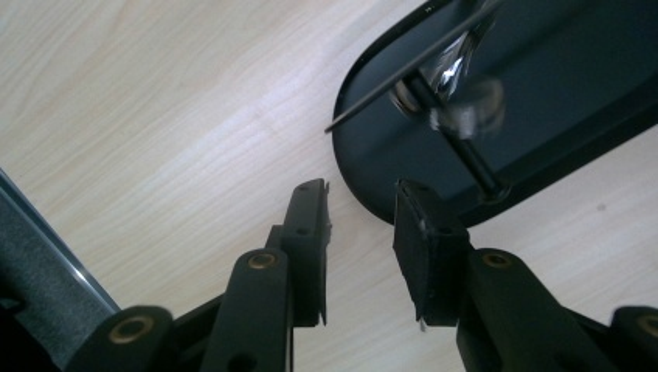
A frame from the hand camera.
Input: Measured from the camera, is the spot at pixel [121, 113] farther than the spot at pixel [228, 352]? Return JSON.
Output: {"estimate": true}
Input: Give the depth of the spot at pixel [157, 160] relative to the camera. Answer in mm. Return JSON.
Output: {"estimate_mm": 285}
Input: Between the spot at pixel [134, 76] and the spot at pixel [433, 234], which is further from where the shot was taken? Return JSON.
Output: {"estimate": "spot at pixel [134, 76]"}
